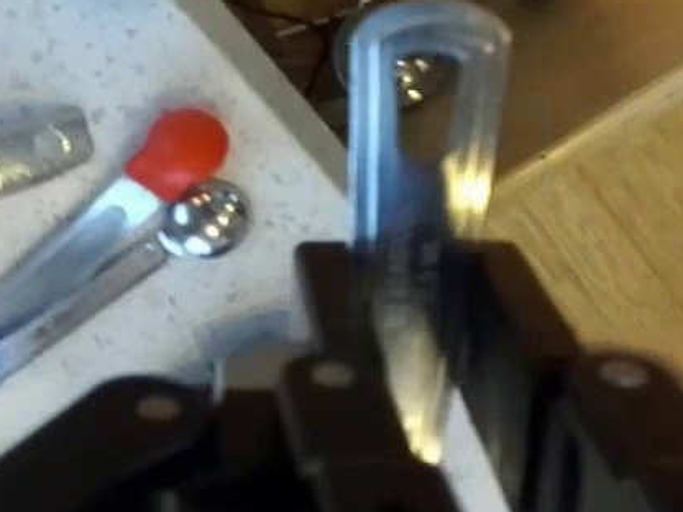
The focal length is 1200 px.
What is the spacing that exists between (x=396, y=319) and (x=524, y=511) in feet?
0.11

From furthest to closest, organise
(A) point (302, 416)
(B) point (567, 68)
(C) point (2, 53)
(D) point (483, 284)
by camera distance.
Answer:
(B) point (567, 68) > (C) point (2, 53) > (D) point (483, 284) > (A) point (302, 416)

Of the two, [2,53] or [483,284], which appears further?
[2,53]

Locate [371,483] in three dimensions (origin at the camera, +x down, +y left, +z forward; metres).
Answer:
(0.019, -0.002, 0.105)

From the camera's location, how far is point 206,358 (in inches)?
13.08

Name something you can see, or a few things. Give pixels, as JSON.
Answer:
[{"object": "slotted metal handle", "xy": [378, 138]}]

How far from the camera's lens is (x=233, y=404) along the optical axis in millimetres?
129

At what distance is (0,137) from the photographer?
27.7 centimetres

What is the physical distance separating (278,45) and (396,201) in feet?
0.93

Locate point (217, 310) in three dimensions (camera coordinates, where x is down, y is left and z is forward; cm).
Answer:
(1.5, 3.4, 32.3)

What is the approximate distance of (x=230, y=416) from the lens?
12.6 centimetres

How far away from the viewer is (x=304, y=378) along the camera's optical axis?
0.13m

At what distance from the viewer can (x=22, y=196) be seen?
0.29m

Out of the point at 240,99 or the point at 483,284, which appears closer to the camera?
the point at 483,284

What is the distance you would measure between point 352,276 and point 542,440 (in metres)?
0.04

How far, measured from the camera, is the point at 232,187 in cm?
30.0

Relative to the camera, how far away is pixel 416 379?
0.543ft
